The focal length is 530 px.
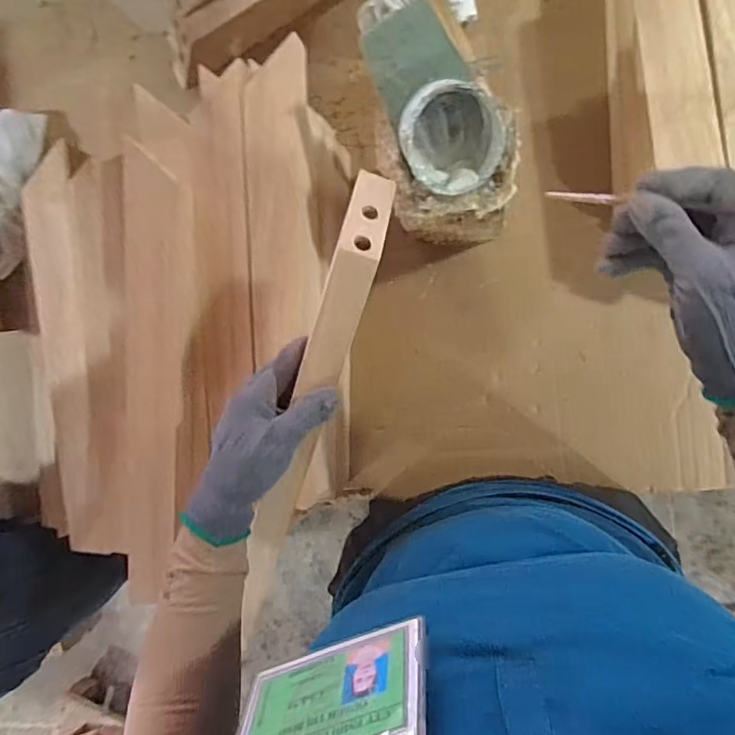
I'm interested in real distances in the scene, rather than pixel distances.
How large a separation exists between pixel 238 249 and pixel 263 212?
4.4cm

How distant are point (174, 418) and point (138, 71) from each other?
1.625 ft

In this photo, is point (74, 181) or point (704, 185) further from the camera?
point (74, 181)

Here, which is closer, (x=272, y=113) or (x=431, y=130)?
(x=431, y=130)

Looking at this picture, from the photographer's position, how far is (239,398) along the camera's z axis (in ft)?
1.360

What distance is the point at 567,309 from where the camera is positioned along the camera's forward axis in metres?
0.591

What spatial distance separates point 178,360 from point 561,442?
42.3 cm

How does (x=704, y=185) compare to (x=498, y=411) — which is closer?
(x=704, y=185)

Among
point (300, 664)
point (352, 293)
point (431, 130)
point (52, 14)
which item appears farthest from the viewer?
point (52, 14)

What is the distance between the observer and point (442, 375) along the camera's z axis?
0.629 metres

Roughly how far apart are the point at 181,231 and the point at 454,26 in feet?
1.214

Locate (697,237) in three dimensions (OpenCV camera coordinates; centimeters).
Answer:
(18.6, -7.3, 28.5)

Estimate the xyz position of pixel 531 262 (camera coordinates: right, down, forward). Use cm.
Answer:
(19.1, -12.0, 60.2)

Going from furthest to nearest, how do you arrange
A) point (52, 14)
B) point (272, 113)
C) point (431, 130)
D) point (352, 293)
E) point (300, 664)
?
point (52, 14)
point (272, 113)
point (431, 130)
point (352, 293)
point (300, 664)

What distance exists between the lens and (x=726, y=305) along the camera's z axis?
0.920ft

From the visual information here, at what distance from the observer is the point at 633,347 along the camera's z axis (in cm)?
57.1

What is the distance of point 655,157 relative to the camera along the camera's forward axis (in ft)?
1.640

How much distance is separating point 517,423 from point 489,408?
3.7 centimetres

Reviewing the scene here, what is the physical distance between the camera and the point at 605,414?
587 millimetres

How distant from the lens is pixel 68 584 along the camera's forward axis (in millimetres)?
717

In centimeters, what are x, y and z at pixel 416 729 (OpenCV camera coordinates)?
(2.1, 15.0, 21.2)

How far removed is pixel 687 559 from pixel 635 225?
4.032ft

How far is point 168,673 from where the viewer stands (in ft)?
1.255
